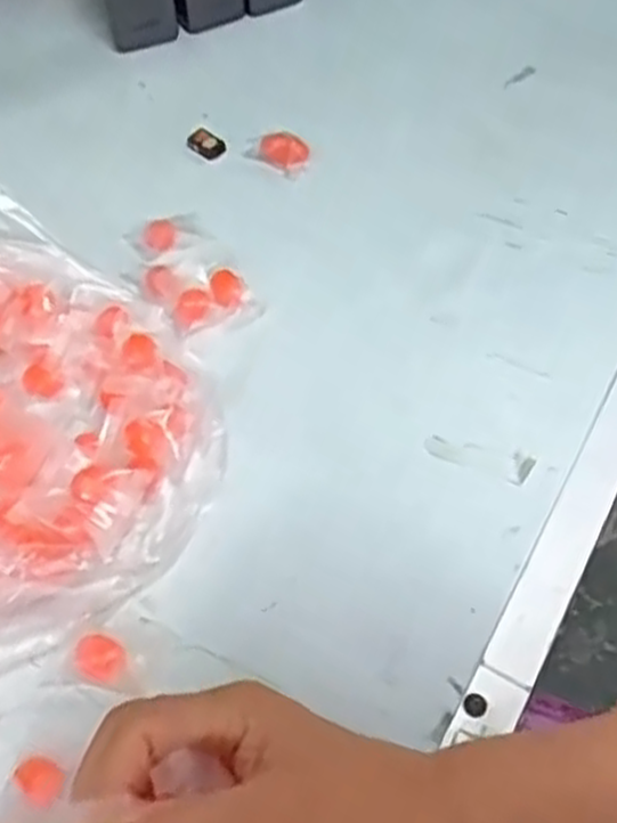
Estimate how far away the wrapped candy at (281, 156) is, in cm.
60.7
